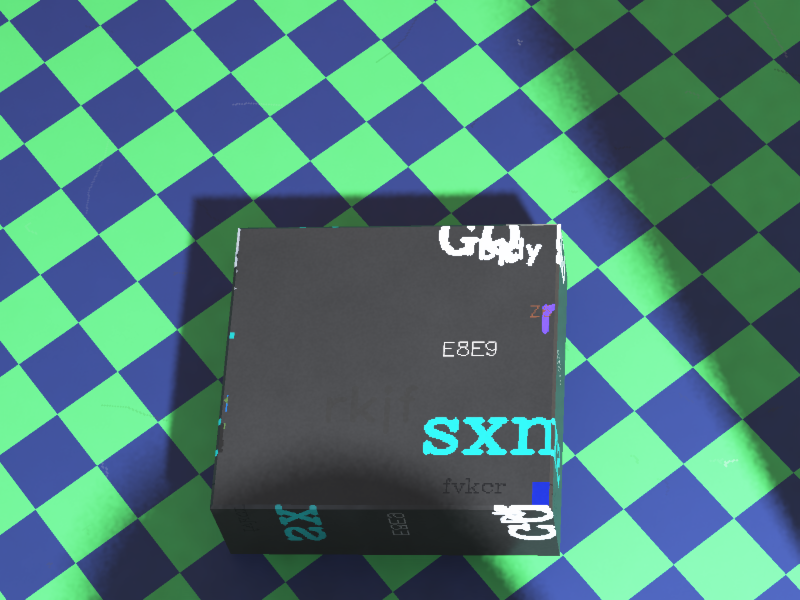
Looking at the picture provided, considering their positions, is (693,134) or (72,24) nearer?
(693,134)

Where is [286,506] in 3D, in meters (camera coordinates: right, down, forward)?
(-0.027, 0.049, 0.585)

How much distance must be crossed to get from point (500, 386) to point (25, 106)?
0.175m

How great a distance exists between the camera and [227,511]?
588mm

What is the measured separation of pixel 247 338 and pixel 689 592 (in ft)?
0.408

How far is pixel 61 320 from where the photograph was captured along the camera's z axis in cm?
65.1

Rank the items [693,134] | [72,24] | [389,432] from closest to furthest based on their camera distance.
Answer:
[389,432]
[693,134]
[72,24]

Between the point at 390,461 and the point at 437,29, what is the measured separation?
14.8 cm

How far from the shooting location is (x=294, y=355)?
604mm

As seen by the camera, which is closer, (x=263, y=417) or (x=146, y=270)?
(x=263, y=417)

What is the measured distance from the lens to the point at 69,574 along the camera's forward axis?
615 mm

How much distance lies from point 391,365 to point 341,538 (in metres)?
0.044

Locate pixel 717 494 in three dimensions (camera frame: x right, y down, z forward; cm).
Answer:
(7.8, 4.8, 60.4)

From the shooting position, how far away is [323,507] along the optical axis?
584 mm

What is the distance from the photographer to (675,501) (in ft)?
1.984

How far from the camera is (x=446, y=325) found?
1.977 feet

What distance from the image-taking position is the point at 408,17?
2.244 feet
